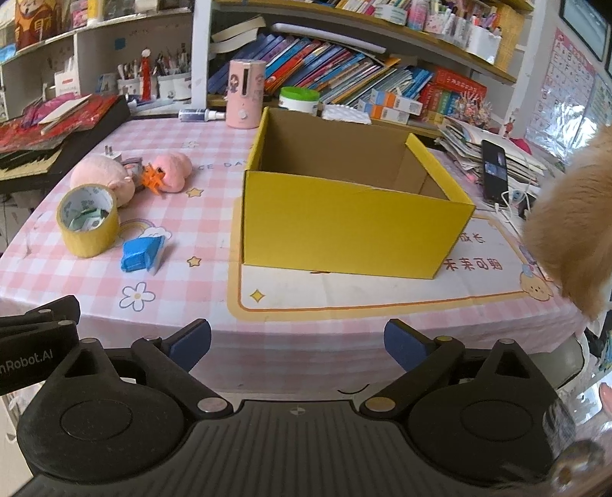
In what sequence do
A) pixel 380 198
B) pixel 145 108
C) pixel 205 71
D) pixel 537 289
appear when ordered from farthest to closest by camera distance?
pixel 145 108 → pixel 205 71 → pixel 537 289 → pixel 380 198

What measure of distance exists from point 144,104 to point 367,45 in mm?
678

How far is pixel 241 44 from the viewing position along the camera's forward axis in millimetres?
577

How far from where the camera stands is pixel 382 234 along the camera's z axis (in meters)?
0.29

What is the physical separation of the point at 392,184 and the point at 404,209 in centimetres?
24.2

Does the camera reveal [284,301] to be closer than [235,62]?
Yes

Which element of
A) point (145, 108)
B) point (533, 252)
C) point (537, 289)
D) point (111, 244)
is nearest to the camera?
point (111, 244)

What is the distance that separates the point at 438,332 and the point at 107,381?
0.33 metres

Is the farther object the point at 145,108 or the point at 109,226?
the point at 145,108

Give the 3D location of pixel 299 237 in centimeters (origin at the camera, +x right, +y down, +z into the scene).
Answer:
(0.4, -1.7, 29.4)

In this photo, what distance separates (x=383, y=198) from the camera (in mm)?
258

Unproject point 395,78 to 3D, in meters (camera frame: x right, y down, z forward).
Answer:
(0.299, -0.520, 0.697)

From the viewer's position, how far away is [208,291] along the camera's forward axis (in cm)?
29.0

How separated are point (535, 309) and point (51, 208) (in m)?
0.81

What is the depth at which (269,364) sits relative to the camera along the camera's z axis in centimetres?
29.9

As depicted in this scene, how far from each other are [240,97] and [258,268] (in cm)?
45.3

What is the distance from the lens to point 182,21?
2.203 feet

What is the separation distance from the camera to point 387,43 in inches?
26.42

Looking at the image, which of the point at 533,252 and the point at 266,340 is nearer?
the point at 266,340

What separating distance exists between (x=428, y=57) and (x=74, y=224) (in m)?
1.07

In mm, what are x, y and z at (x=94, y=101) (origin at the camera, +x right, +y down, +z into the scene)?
(-538, -409, 546)

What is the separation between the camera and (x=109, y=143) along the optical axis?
52.3 centimetres

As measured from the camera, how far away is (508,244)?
0.45 m
